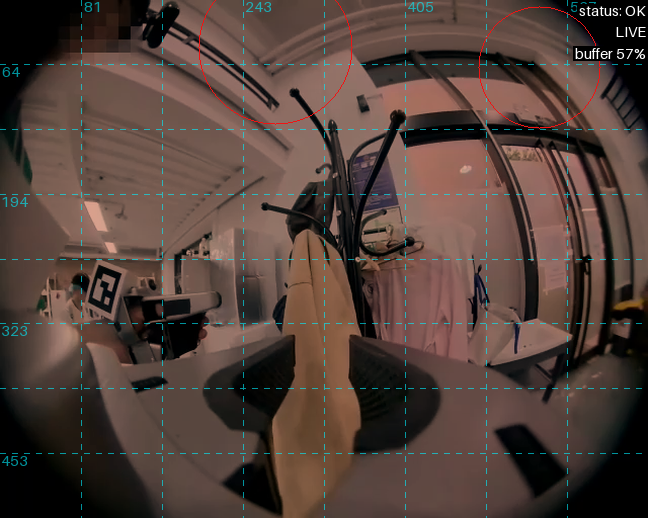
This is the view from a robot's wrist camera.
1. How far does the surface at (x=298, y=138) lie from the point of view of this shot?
1.292 meters
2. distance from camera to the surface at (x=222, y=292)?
0.954 meters
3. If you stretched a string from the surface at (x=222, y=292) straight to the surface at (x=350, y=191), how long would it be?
1.073 meters
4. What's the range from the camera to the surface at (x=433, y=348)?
0.552 meters
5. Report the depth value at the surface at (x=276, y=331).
1.045 meters
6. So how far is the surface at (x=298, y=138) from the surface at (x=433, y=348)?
1.951 meters
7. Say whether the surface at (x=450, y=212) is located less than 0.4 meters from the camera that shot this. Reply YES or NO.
NO
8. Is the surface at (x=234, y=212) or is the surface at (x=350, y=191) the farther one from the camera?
the surface at (x=234, y=212)
